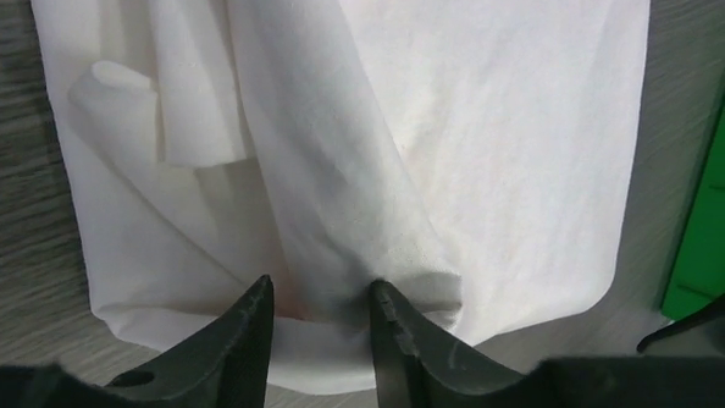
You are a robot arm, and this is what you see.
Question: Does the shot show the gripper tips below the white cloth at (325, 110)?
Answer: yes

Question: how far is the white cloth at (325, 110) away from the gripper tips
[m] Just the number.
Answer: 0.06

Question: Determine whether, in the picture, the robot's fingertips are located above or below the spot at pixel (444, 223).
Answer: below

